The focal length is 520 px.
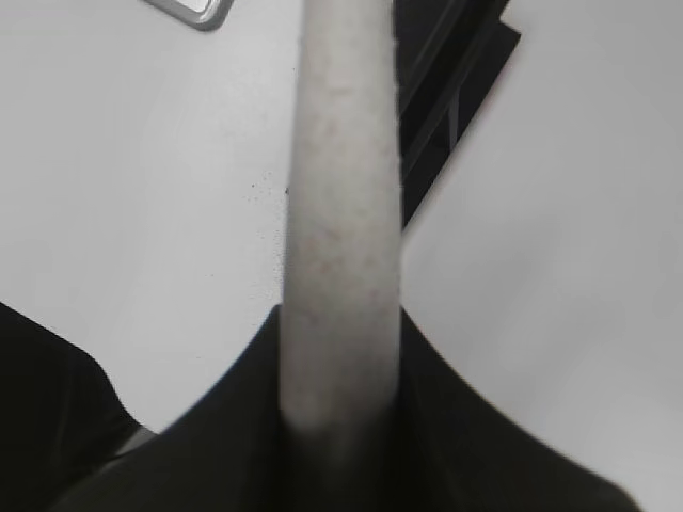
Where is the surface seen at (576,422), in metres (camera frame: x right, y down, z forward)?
(0.157, 0.126, 0.356)

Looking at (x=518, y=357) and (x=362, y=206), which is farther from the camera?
(x=518, y=357)

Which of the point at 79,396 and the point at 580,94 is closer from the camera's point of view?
the point at 580,94

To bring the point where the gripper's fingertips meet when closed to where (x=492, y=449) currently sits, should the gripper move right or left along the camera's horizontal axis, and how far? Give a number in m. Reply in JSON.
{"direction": "right", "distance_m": 0.020}

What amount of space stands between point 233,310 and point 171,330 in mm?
43

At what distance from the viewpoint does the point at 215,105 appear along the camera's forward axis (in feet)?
1.084

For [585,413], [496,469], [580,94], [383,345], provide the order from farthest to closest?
[585,413] → [580,94] → [383,345] → [496,469]

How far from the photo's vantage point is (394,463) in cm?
8.7

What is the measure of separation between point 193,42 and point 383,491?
30.6 centimetres

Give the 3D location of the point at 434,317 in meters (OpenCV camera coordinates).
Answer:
(0.060, 0.054, 0.346)

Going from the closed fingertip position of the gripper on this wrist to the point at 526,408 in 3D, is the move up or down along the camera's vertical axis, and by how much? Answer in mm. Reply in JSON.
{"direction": "down", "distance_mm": 90}

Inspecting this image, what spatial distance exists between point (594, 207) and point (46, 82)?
1.161 feet

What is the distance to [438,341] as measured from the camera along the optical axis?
1.144 ft

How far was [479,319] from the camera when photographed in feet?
1.135

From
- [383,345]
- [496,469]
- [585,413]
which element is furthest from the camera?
[585,413]

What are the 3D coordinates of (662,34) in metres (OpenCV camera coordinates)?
(0.192, -0.121, 0.317)

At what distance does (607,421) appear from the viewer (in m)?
0.356

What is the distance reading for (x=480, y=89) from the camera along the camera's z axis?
1.056 ft

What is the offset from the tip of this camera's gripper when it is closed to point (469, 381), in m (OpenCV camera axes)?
(0.085, 0.072, 0.231)

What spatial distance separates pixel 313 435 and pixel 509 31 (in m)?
0.299

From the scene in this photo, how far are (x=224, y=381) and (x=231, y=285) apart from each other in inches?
10.43

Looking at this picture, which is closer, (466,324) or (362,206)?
(362,206)

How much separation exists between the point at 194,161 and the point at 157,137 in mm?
28

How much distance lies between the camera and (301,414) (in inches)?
3.23

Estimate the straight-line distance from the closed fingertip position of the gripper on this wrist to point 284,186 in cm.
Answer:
22.6

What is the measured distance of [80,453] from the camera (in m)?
0.362

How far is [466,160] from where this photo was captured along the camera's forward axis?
33.2 centimetres
